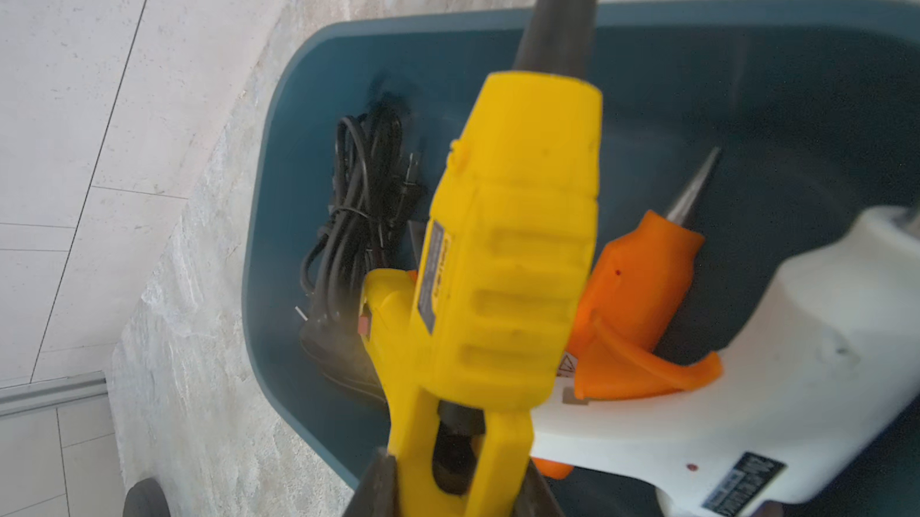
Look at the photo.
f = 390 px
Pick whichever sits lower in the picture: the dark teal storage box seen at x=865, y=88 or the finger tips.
the finger tips
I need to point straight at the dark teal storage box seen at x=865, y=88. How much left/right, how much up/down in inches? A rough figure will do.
right: 4, up: 3
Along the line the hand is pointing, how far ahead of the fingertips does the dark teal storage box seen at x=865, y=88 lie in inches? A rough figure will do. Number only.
1
